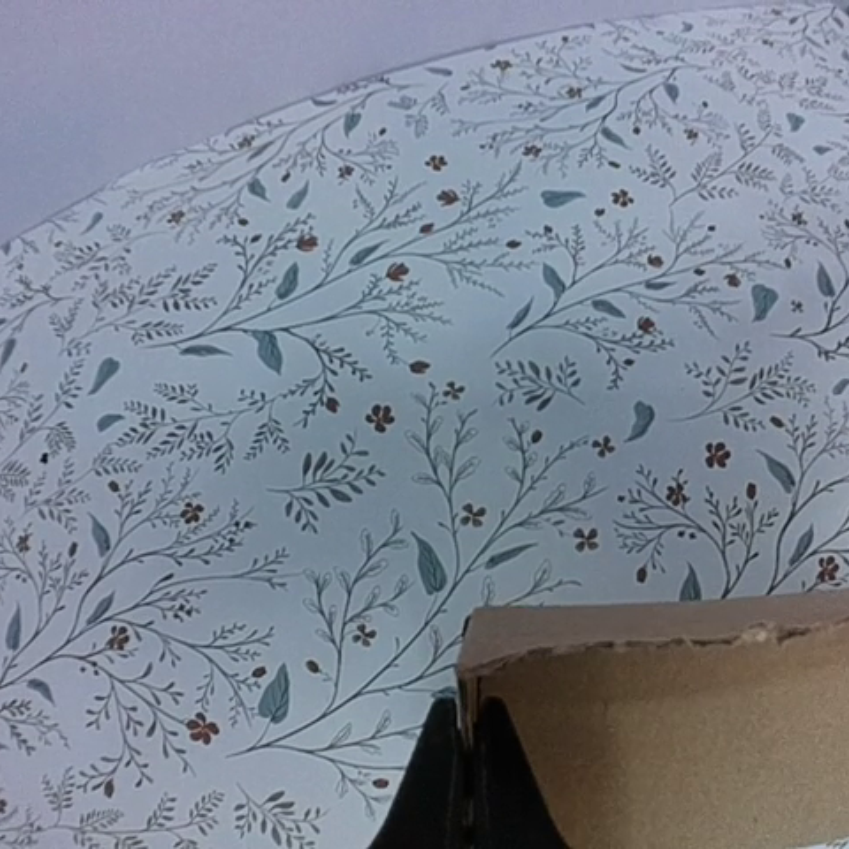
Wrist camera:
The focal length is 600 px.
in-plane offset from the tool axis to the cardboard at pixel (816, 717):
8.0 centimetres right / 2.3 centimetres down
